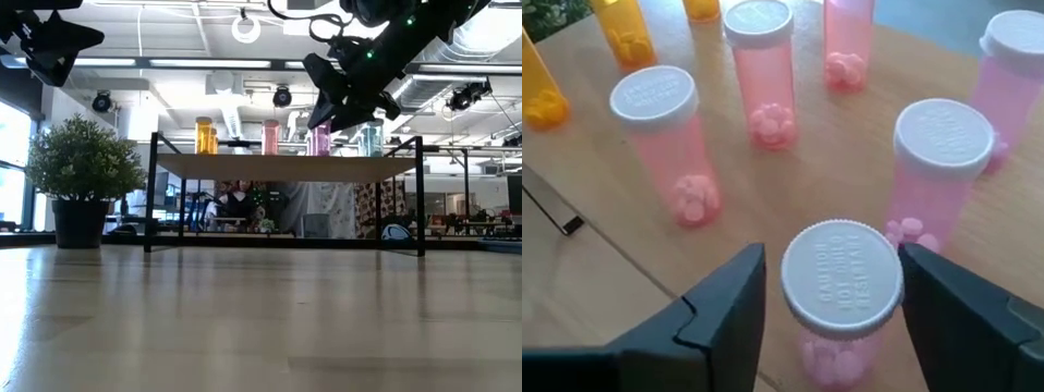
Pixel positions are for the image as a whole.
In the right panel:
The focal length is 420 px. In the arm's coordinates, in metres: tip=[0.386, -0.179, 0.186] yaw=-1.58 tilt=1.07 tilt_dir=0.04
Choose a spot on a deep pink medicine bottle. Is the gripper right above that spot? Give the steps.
Deep pink medicine bottle: at (839, 302)
Where the gripper would land: (839, 258)
Gap right in the image ~ -0.002 m
Gap up in the image ~ -0.019 m
Image right, in the arm's axes = (cos(yaw), sin(yaw)) = (cos(-1.58), sin(-1.58)) = (-0.009, -1.000)
Image up, in the arm's axes = (-sin(yaw), cos(yaw)) = (1.000, -0.009)
Move = gap right * image right + gap up * image up = -0.002 * (-0.009, -1.000) + (-0.019) * (1.000, -0.009) = (-0.019, 0.002) m
Goal = tip + move = (0.386, -0.179) + (-0.019, 0.002) = (0.367, -0.177) m
Distance to move = sqrt((-0.019)**2 + 0.002**2) = 0.019 m
Lined up (within 0.02 m)? 0.019 < 0.02, so yes
